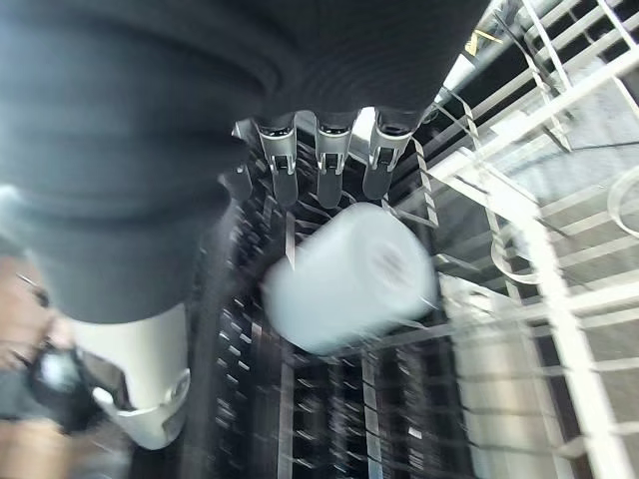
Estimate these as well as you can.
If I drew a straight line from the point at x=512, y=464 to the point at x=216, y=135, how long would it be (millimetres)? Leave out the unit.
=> 362
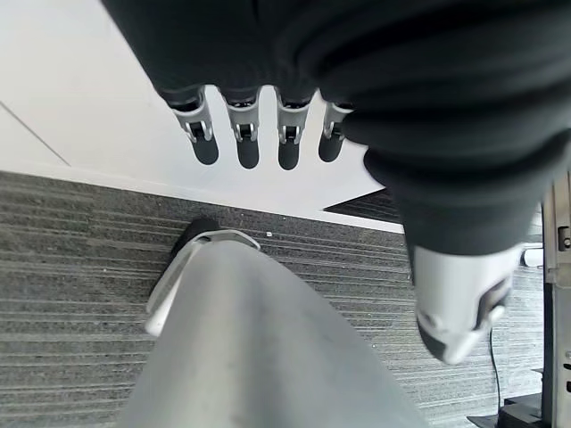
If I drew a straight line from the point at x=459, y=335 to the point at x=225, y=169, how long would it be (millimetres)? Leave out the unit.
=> 342
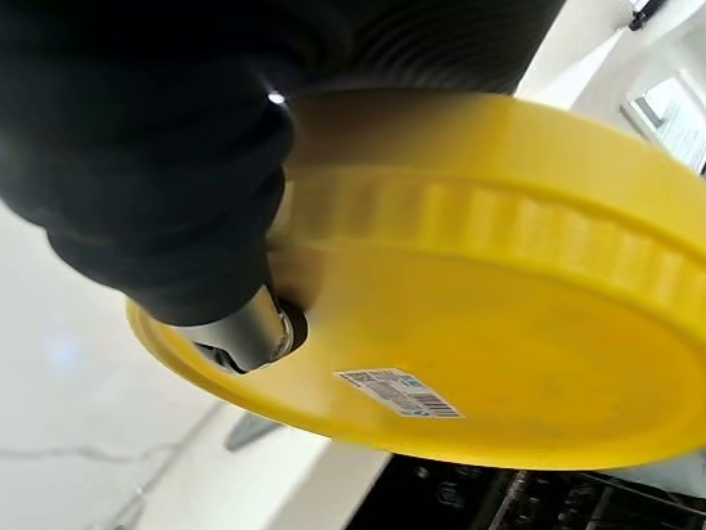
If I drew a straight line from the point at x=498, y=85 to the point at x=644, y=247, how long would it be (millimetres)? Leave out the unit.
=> 45
